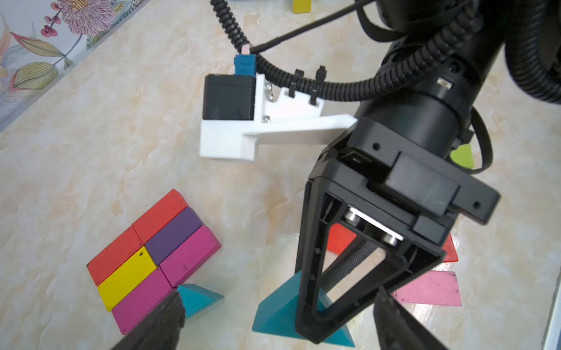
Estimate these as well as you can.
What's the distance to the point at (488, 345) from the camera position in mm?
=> 203 mm.
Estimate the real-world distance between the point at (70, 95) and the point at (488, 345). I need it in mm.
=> 621 mm.
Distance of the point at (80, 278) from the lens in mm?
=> 257 mm.
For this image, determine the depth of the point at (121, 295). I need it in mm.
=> 232 mm.
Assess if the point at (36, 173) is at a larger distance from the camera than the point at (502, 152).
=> Yes.
